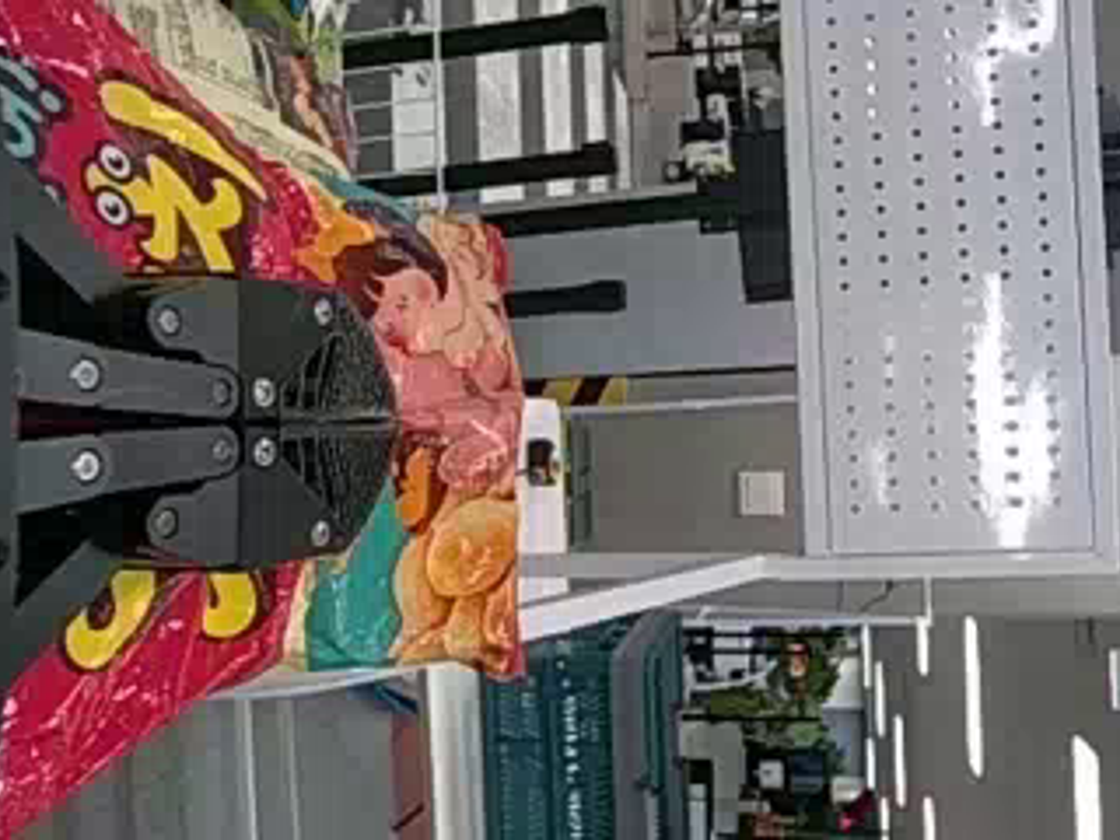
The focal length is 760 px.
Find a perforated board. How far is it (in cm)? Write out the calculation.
Pixel: (957, 194)
Edges: (797, 292), (1108, 277)
Span in the image = √((1108 - 797)² + (292 - 277)²) = 311 px
True span ≈ 19.0 cm
Depth = focal length · true span / span in the image = 760 · 19.0 / 311 = 46.4 cm
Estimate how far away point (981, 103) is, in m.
0.483
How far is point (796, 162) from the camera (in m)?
0.500
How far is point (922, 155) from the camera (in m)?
0.488
